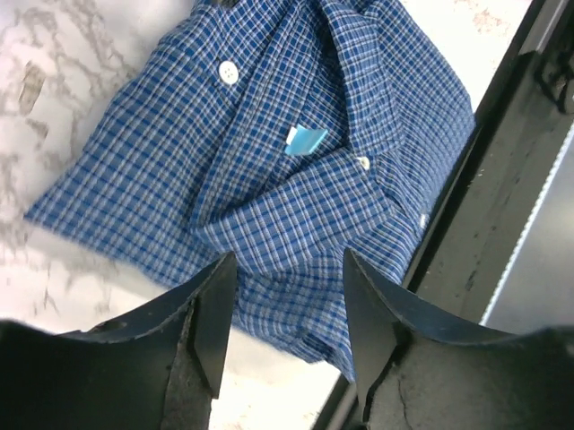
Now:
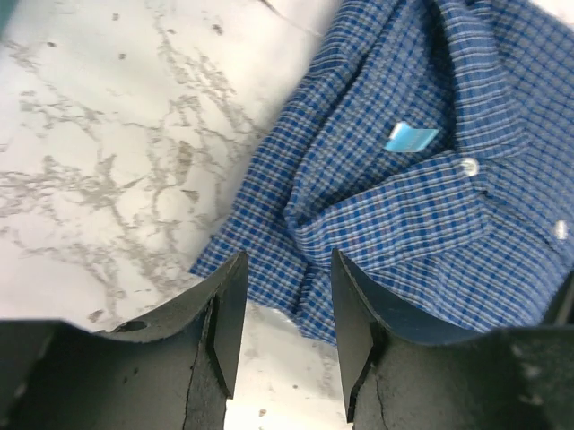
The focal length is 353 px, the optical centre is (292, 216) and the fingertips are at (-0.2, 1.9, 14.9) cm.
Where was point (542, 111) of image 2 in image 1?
[409, 104]
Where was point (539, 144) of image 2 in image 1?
[413, 136]
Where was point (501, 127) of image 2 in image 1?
[386, 125]
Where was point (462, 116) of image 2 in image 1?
[353, 121]
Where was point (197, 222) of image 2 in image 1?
[45, 161]
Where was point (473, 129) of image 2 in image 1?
[363, 130]
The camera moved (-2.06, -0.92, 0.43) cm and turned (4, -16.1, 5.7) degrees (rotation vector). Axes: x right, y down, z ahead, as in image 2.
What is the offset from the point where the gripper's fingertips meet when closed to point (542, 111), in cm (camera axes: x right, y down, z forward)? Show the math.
In image 1: (409, 104)
Lens distortion: too large to triangulate
Depth ≈ 22.8 cm
Right of the camera ≈ 16.4 cm
Down from the camera ≈ -6.9 cm
From the fingertips = (right, down, depth) - fingertips = (16.4, -6.9, 22.8) - (-0.2, 1.9, 14.9) = (16.6, -8.8, 7.9) cm
Is that point where the fingertips would close? no
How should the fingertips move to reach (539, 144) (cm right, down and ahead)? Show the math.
In image 1: (413, 136)
Lens distortion: too large to triangulate
Depth ≈ 22.6 cm
Right of the camera ≈ 16.1 cm
Down from the camera ≈ -4.7 cm
From the fingertips = (right, down, depth) - fingertips = (16.1, -4.7, 22.6) - (-0.2, 1.9, 14.9) = (16.3, -6.6, 7.7) cm
Is that point where the fingertips would close? no
